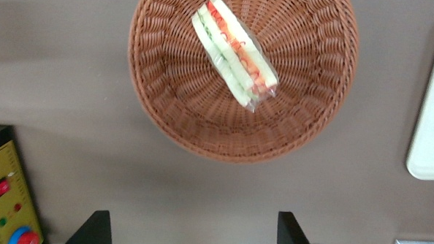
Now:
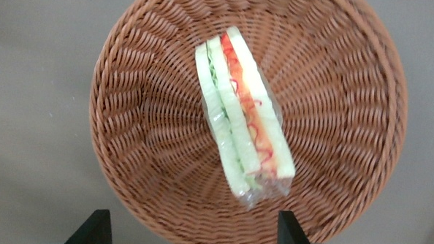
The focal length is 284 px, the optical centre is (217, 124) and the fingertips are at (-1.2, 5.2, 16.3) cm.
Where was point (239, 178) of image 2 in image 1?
[242, 95]
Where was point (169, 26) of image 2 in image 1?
[168, 8]
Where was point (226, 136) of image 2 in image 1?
[227, 72]
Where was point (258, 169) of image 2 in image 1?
[252, 85]
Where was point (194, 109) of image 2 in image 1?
[204, 62]
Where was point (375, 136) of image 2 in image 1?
[338, 43]
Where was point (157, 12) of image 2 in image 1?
[157, 1]
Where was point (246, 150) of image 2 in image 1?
[242, 76]
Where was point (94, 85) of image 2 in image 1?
[131, 66]
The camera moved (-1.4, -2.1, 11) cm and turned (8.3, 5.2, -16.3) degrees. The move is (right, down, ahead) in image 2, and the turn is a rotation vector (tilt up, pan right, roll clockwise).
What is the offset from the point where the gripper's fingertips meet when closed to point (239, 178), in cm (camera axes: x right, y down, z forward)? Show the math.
Same point in image 1: (242, 95)
Lens distortion: small
Corrected for the turn = (242, 95) rotated by (-8.3, -5.2, 16.3) degrees = (218, 140)
Shift in y = 140 - 178 = -38 px
Pixels from centre = 140 - 124 = 16 px
Depth = (focal length * move down - pixels from centre * move ahead) / shift = (284 * (-2.1) - 16 * 11) / (-38) = (-596.4 - 176) / (-38) = -772.4 / (-38) = 20.3 cm
Right of the camera = (x - centre x) * depth / focal length = (239 - 217) * 20.3 / 284 = 1.6 cm
Down from the camera = (y - centre y) * depth / focal length = (178 - 124) * 20.3 / 284 = 3.9 cm
From the fingertips = (right, down, depth) - fingertips = (1.6, 3.9, 20.3) - (-1.2, 5.2, 16.3) = (2.8, -1.3, 4.0) cm
Between the fingers? no
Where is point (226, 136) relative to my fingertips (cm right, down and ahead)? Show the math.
Same point in image 1: (227, 72)
Lens distortion: small
Corrected for the turn = (227, 72) rotated by (-8.3, -5.2, 16.3) degrees = (210, 114)
Shift in y = 114 - 136 = -22 px
Pixels from centre = 114 - 124 = -10 px
Depth = (focal length * move down - pixels from centre * move ahead) / shift = (284 * (-2.1) - (-10) * 11) / (-22) = (-596.4 - (-110)) / (-22) = -486.4 / (-22) = 22.1 cm
Right of the camera = (x - centre x) * depth / focal length = (226 - 217) * 22.1 / 284 = 0.7 cm
Down from the camera = (y - centre y) * depth / focal length = (136 - 124) * 22.1 / 284 = 0.9 cm
From the fingertips = (right, down, depth) - fingertips = (0.7, 0.9, 22.1) - (-1.2, 5.2, 16.3) = (1.9, -4.3, 5.8) cm
Between the fingers? no
